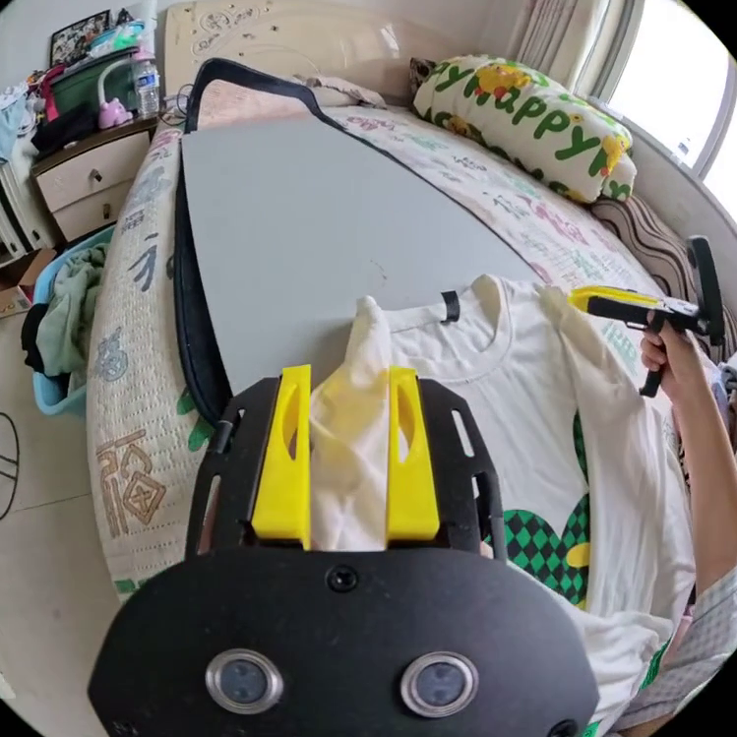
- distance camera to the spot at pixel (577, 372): 29 centimeters
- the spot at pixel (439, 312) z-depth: 29 centimeters
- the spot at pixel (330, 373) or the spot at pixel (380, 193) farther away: The spot at pixel (380, 193)
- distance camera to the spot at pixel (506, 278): 37 centimeters
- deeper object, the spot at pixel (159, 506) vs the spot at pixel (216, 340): The spot at pixel (216, 340)
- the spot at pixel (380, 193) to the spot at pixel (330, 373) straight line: 38 centimeters
